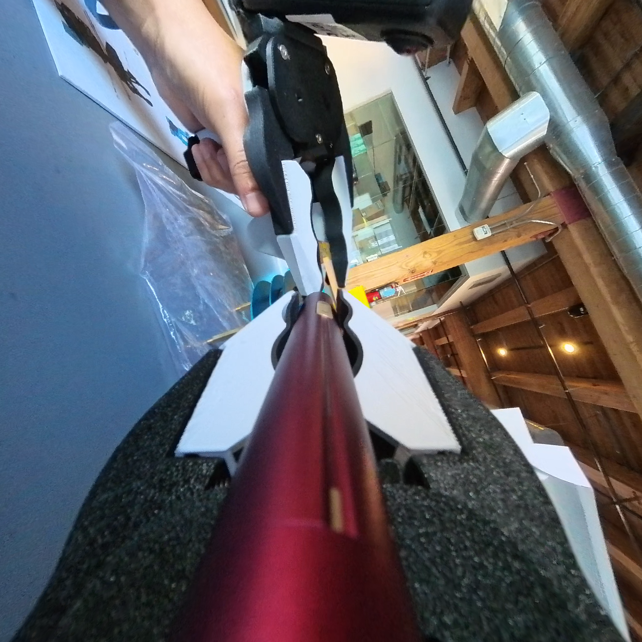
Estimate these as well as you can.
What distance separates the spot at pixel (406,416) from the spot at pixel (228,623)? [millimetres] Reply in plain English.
The straight-line distance between the spot at pixel (406,416) and the spot at pixel (228,623) is 51 millimetres.
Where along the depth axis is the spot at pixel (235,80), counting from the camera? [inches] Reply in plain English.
From the viewpoint of this photo, the spot at pixel (235,80) is 6.5 inches away.
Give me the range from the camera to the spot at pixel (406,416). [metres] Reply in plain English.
Relative to the camera, the spot at pixel (406,416) sits at a depth of 0.070 metres.
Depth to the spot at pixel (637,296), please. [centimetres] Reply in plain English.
The spot at pixel (637,296) sits 201.5 centimetres from the camera.
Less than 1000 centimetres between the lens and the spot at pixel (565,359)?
Yes
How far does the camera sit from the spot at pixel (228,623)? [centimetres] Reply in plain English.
Seen from the camera, the spot at pixel (228,623) lies at a depth of 3.7 centimetres.
